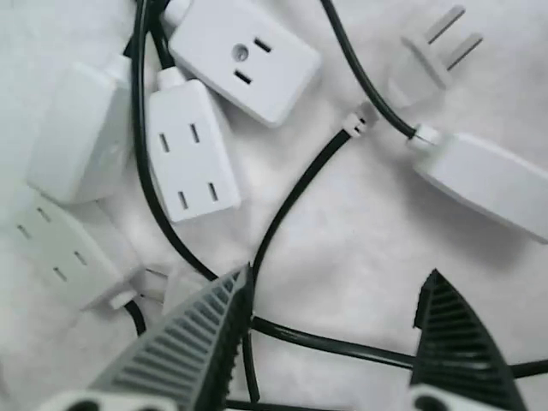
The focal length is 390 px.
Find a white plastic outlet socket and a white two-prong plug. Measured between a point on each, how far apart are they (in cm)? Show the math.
White plastic outlet socket: at (189, 128), depth ≈ 13.7 cm
White two-prong plug: at (419, 74), depth ≈ 13.2 cm
Gap across the image ≈ 8.1 cm
Depth gap = 13.7 − 13.2 = 0.5 cm
Distance = √(gap across the image² + depth gap²) = √(8.1² + 0.5²) = 8.1 cm
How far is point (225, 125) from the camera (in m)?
0.15
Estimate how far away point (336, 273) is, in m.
0.15
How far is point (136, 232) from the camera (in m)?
0.16
